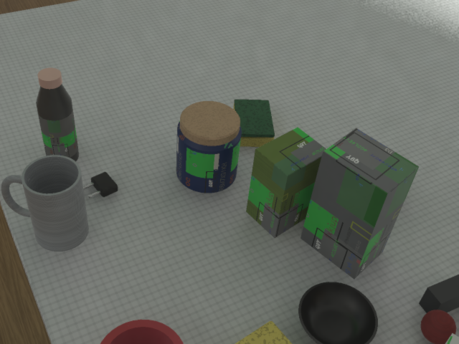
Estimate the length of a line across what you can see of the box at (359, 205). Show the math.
Real size ~ 11.2 cm
Edges: (314, 186), (395, 221)
Apparent size = sqrt((395 - 314)**2 + (221 - 186)**2) = 88 px
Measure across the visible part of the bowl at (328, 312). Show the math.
Real size ~ 9.3 cm
Edges: (298, 312), (376, 312)
Apparent size = 376 - 298 = 78 px
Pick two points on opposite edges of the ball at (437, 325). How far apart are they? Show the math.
Real size ~ 3.8 cm
Edges: (425, 337), (449, 315)
Apparent size = sqrt((449 - 425)**2 + (337 - 315)**2) = 33 px
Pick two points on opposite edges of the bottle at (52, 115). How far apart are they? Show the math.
Real size ~ 4.6 cm
Edges: (38, 118), (73, 113)
Apparent size = sqrt((73 - 38)**2 + (118 - 113)**2) = 35 px
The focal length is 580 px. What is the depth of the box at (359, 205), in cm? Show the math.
Distance from the camera = focal length * real size / apparent size = 580 * 11.2 / 88 = 73.8 cm
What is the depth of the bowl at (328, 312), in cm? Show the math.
Distance from the camera = focal length * real size / apparent size = 580 * 9.3 / 78 = 69.2 cm
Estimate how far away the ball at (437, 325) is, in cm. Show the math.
Distance from the camera = focal length * real size / apparent size = 580 * 3.8 / 33 = 66.8 cm
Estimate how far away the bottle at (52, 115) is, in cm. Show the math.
Distance from the camera = focal length * real size / apparent size = 580 * 4.6 / 35 = 76.2 cm
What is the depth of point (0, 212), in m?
1.668
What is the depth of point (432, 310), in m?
0.696
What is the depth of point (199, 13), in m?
1.205
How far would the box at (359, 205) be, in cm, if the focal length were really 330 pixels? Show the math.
Distance from the camera = focal length * real size / apparent size = 330 * 11.2 / 88 = 42.0 cm
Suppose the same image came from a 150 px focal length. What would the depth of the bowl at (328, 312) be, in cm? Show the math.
Distance from the camera = focal length * real size / apparent size = 150 * 9.3 / 78 = 17.9 cm
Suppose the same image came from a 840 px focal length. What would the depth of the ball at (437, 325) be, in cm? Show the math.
Distance from the camera = focal length * real size / apparent size = 840 * 3.8 / 33 = 96.7 cm
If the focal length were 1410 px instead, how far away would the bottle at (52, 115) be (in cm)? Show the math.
Distance from the camera = focal length * real size / apparent size = 1410 * 4.6 / 35 = 185.3 cm
